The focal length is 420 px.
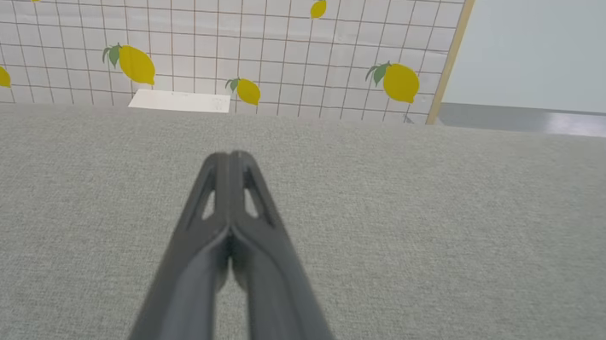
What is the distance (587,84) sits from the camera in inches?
48.88

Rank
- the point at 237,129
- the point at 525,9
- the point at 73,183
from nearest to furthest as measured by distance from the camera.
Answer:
1. the point at 73,183
2. the point at 237,129
3. the point at 525,9

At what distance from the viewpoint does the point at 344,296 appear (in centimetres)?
25.4

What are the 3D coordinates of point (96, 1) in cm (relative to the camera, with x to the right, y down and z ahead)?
(-43.1, -35.9, 78.6)

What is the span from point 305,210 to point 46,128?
0.864 feet

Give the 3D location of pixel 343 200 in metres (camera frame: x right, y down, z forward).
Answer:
(0.029, 0.022, 0.325)

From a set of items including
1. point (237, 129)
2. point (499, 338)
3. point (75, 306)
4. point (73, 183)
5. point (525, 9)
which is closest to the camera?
point (75, 306)

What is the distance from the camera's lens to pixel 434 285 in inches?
10.71

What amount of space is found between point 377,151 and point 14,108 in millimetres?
383

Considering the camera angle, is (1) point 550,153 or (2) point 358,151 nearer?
(2) point 358,151

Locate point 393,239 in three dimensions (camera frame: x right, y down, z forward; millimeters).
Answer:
(58, 45, 298)

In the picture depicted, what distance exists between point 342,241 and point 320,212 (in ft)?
0.10

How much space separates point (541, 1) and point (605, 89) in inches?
13.41

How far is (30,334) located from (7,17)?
0.88 m

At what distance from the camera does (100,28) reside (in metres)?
0.82

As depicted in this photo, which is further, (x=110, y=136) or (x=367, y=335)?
(x=110, y=136)

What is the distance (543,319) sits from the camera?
0.26m

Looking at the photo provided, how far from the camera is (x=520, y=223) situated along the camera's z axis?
0.34 meters

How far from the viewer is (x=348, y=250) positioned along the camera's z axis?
0.28 meters

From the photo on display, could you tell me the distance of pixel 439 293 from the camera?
26.7 centimetres

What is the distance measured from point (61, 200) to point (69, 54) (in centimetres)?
72.7

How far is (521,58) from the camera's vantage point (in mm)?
1175

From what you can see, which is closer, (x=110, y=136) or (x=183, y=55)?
(x=110, y=136)
